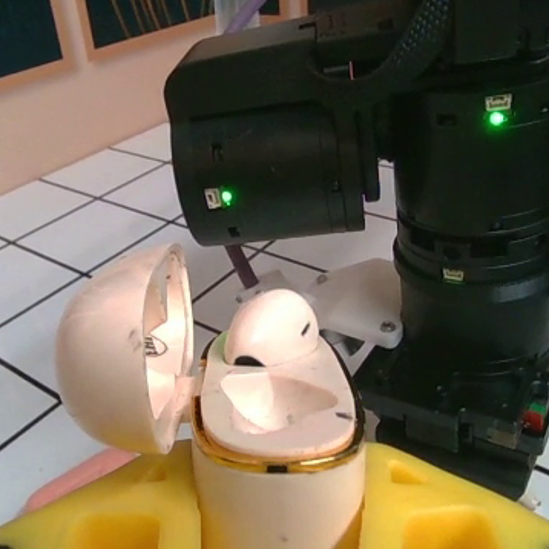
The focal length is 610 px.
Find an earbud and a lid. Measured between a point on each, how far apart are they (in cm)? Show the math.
Earbud: pixel (275, 327), depth ≈ 9.5 cm
Lid: pixel (126, 327), depth ≈ 6.7 cm
Difference in the image plane ≈ 1.7 cm
Depth difference = 9.5 − 6.7 = 2.8 cm
Distance = √(difference in the image plane² + depth difference²) = √(1.7² + 2.8²) = 3.3 cm
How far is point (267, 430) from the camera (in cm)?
7.3
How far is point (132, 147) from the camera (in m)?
0.712
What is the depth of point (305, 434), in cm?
7.0
